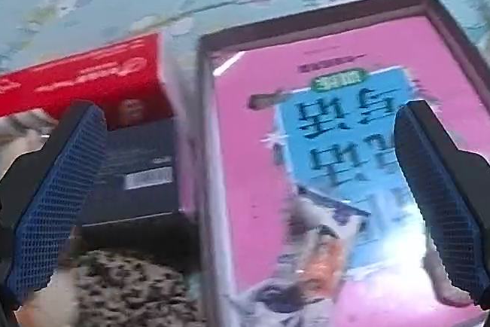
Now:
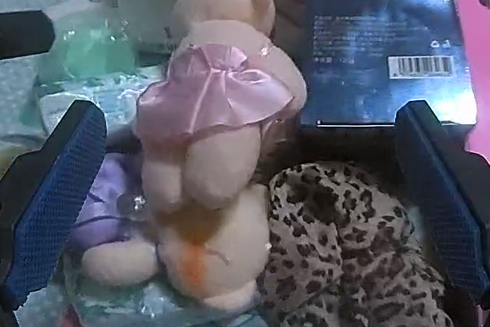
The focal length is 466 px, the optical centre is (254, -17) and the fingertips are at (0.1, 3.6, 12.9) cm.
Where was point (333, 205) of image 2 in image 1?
[110, 275]
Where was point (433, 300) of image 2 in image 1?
out of view
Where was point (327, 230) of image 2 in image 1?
[114, 291]
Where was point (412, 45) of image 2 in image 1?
[144, 163]
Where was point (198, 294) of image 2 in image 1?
out of view
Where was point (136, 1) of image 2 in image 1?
out of view
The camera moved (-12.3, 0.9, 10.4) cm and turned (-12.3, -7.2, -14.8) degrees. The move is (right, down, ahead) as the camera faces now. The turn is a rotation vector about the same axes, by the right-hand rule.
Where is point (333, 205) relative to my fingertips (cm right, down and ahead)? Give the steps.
In image 1: (110, 275)
Lens distortion: too large to triangulate
Depth by eye ≈ 17.3 cm
Right of the camera ≈ 3.2 cm
Down from the camera ≈ 9.1 cm
From the fingertips = (right, down, depth) - fingertips = (3.2, 9.1, 17.3) - (0.1, 3.6, 12.9) = (3.1, 5.5, 4.4) cm
Between the fingers? no
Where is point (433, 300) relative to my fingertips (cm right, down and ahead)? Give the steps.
In image 1: out of view, so can't triangulate
Depth by eye ≈ 14.1 cm
Right of the camera ≈ 7.0 cm
Down from the camera ≈ 12.4 cm
From the fingertips = (right, down, depth) - fingertips = (7.0, 12.4, 14.1) - (0.1, 3.6, 12.9) = (6.9, 8.8, 1.2) cm
Between the fingers? no
